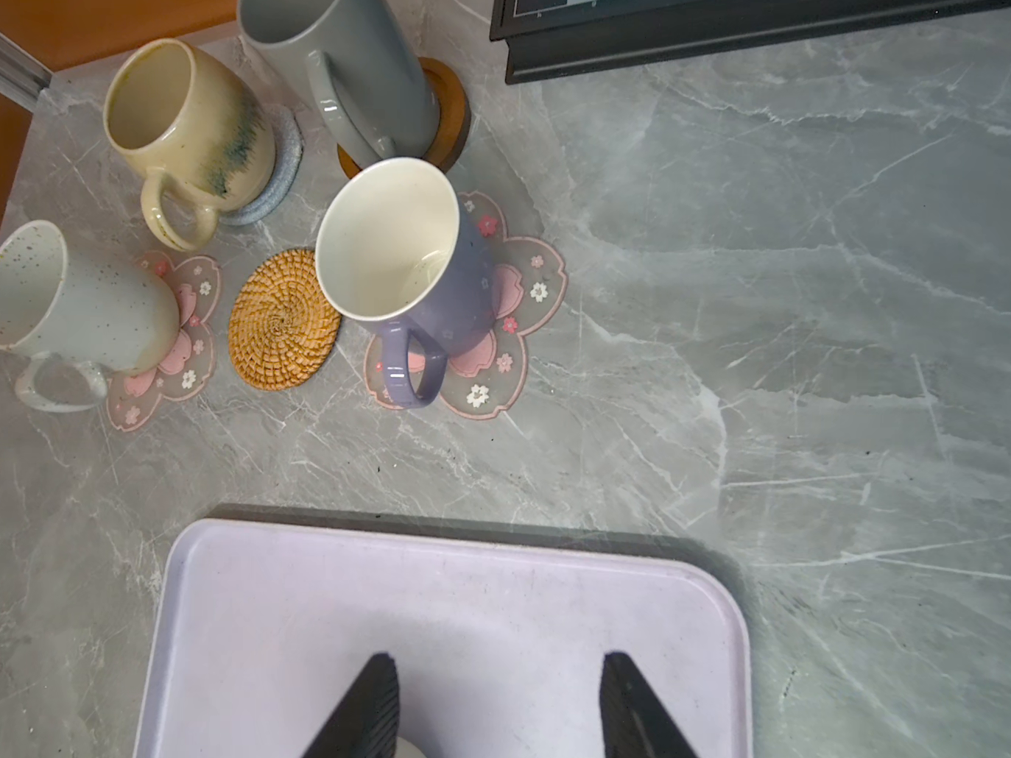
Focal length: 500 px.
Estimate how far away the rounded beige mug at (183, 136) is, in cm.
34.6
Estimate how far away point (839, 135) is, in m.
0.28
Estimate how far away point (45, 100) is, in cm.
57.2
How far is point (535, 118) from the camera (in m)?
0.35
